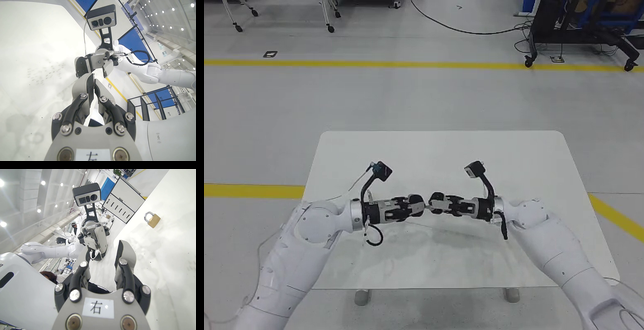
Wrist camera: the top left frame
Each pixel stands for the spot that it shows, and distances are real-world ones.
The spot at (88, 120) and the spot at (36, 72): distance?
Around 27 centimetres.
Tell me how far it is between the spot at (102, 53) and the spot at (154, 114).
I'd say 572 centimetres.
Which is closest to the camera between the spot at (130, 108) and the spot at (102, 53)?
Should be the spot at (102, 53).
